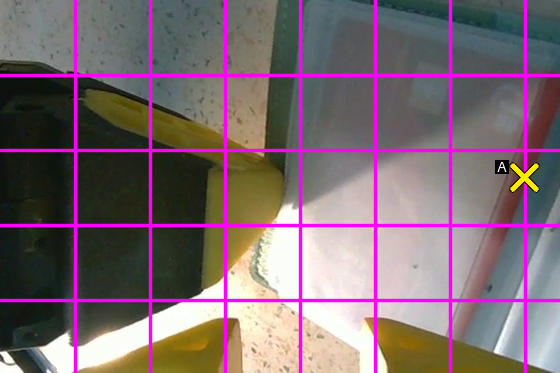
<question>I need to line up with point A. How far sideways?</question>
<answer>1.9 inches to the right</answer>
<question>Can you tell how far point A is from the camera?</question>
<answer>Around 4.1 inches</answer>
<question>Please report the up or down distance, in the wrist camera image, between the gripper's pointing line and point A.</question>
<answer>0.9 inches up</answer>
